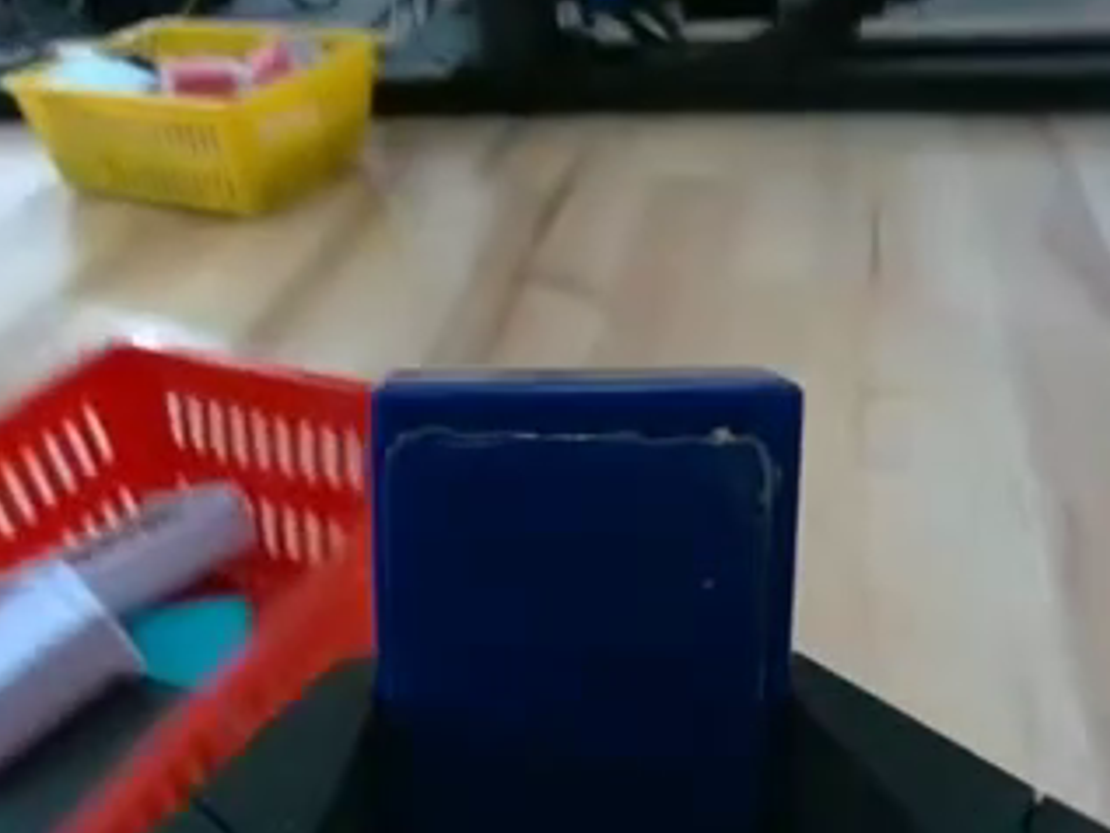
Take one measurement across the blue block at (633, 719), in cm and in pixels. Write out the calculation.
True size ≈ 3.2 cm
Opposite edges: (379, 719), (775, 719)
Size in the image = 775 - 379 = 396 px
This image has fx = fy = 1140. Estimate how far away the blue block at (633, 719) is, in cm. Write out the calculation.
Distance = focal length * true size / size in the image = 1140 * 3.2 / 396 = 9.2 cm
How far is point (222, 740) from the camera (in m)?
0.187
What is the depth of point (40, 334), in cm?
43.7
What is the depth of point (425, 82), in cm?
60.5
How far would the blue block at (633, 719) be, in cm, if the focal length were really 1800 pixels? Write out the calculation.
Distance = focal length * true size / size in the image = 1800 * 3.2 / 396 = 14.5 cm
